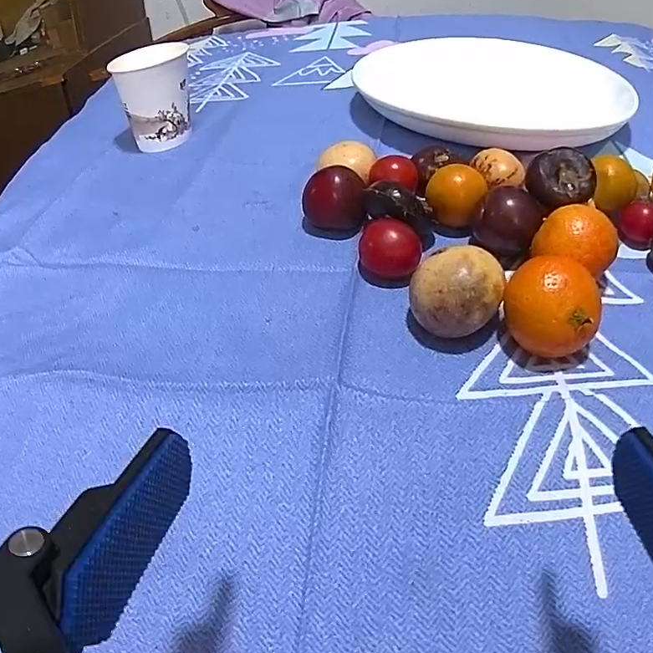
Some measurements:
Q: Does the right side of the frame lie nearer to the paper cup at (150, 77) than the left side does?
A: no
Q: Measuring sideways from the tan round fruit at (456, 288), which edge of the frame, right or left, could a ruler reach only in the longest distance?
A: left
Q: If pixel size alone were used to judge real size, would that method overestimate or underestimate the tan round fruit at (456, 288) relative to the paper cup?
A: overestimate
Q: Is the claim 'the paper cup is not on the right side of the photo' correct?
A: yes
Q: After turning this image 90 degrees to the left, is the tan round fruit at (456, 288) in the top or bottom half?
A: top
